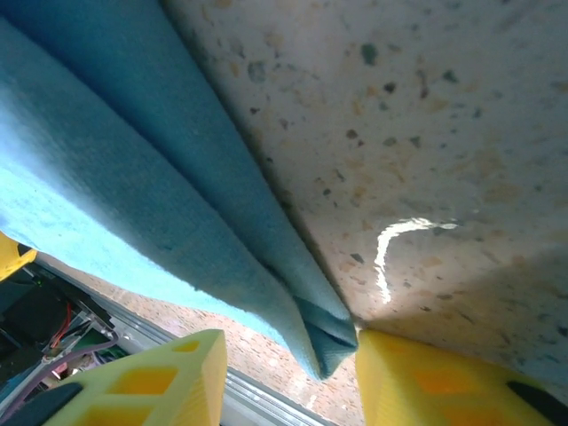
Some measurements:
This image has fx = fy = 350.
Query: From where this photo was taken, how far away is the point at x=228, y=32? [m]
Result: It's roughly 0.049 m from the lens.
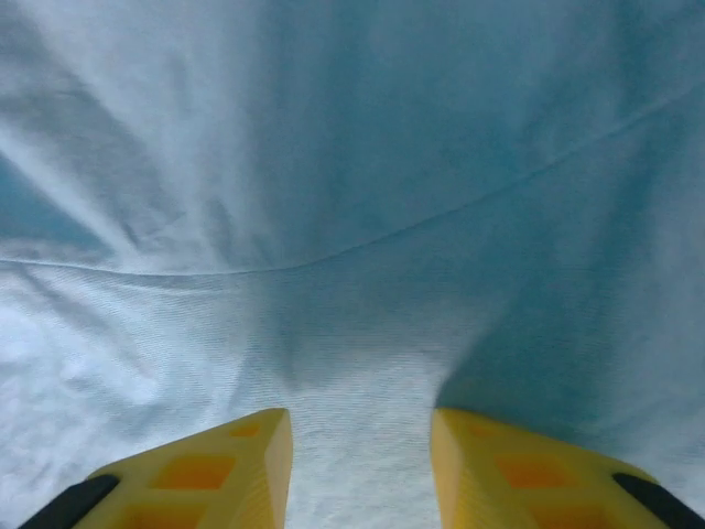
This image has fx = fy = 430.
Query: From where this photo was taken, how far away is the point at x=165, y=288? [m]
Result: It's roughly 0.113 m from the lens.
